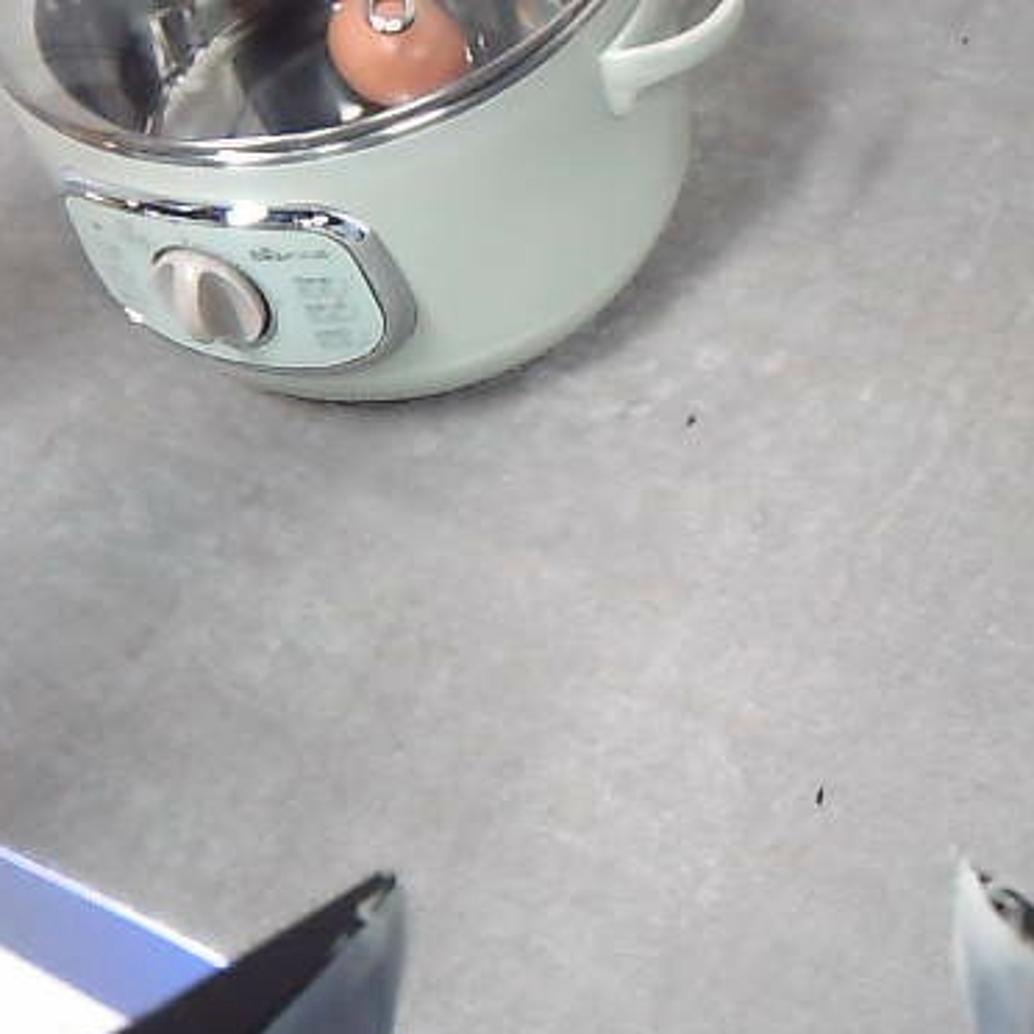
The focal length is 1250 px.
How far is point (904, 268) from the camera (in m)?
0.511
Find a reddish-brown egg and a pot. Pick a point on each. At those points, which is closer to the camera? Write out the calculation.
Reddish-brown egg: pixel (398, 45), depth ≈ 47.7 cm
Pot: pixel (390, 234), depth ≈ 40.5 cm
Comparison: 40.5 < 47.7
Answer: pot
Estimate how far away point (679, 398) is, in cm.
49.3
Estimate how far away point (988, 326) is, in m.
0.495
